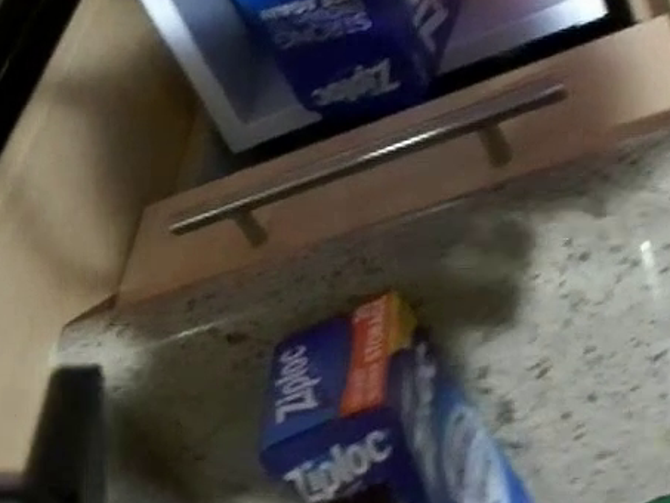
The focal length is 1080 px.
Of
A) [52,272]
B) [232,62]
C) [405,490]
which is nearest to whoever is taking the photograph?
[405,490]

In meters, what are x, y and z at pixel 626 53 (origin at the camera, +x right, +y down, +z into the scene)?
(0.138, -0.095, 0.552)

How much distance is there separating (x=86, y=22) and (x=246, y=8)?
0.108m

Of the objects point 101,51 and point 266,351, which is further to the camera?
point 101,51

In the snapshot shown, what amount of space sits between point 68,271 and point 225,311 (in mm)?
111

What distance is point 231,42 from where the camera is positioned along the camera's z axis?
0.727 m

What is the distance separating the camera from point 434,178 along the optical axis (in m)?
0.534

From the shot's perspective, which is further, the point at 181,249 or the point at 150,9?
the point at 150,9

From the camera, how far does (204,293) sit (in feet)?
1.619

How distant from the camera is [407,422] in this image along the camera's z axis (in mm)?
412

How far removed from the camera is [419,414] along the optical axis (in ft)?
1.416

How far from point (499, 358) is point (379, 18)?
22.6cm

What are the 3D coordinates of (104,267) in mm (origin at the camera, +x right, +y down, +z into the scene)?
(-127, 8, 585)

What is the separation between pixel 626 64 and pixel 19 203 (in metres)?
0.302

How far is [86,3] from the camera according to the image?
2.241ft

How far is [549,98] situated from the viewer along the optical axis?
0.502 meters

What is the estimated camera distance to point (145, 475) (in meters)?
0.541

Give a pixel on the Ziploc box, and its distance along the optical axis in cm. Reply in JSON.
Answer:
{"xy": [337, 453], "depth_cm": 40.7}
